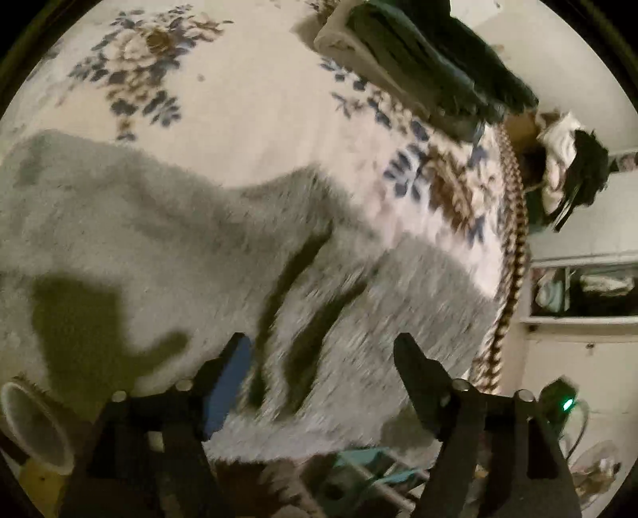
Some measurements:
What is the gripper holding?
The gripper isn't clearly holding anything; its black fingers are open over the edge of a fuzzy grey cloth.
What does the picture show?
A fuzzy grey cloth lies on a cream floral bedspread, with black gripper fingers in front and a pile of dark folded fabric at the far side.
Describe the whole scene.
A bed with a cream floral cover is partly covered by a rumpled, fuzzy grey cloth, and dark folded fabric is stacked at the top. Black gripper fingers reach in from the bottom, with a small green light glowing at the right. Behind the bed are white walls, some hanging clothes and an open shelf holding items.
I'm trying to figure out how much farther back the spot at (496, 326) is than the soft plush floral blanket located at (247, 92). Any idea? (Unit: cm) Round it. Spell it out.
twenty-three centimetres
